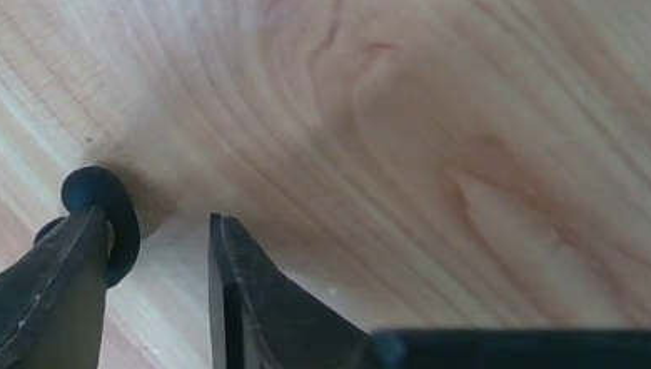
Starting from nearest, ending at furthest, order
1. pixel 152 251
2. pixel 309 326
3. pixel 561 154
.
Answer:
pixel 309 326
pixel 561 154
pixel 152 251

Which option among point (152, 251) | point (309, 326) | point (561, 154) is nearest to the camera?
point (309, 326)

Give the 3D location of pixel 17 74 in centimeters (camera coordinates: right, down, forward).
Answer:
(-6.7, -2.4, 14.7)

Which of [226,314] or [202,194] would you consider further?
[202,194]

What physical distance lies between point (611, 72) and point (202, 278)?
0.088m

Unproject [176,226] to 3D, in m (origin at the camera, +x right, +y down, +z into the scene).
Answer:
(-0.032, 0.009, 0.153)

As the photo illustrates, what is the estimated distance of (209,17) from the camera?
0.135 m

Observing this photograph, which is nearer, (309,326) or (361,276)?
(309,326)

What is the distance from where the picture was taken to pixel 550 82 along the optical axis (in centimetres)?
13.0

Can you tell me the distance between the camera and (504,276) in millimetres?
144

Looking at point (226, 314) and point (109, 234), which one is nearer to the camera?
point (226, 314)

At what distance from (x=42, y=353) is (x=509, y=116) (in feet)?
0.290

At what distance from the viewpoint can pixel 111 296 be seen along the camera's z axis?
0.536ft

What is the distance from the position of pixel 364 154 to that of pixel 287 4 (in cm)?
3.2

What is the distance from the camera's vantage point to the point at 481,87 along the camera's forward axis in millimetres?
132

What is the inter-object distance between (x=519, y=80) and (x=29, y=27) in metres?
0.097

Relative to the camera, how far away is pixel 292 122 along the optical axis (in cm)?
14.0

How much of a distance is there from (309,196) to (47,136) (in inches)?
2.35

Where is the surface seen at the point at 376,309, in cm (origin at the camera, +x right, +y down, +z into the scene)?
(0.9, 2.5, 15.2)

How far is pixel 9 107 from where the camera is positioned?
151 millimetres

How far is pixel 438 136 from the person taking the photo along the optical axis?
0.447ft

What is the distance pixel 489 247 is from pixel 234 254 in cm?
5.3

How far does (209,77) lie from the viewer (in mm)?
140
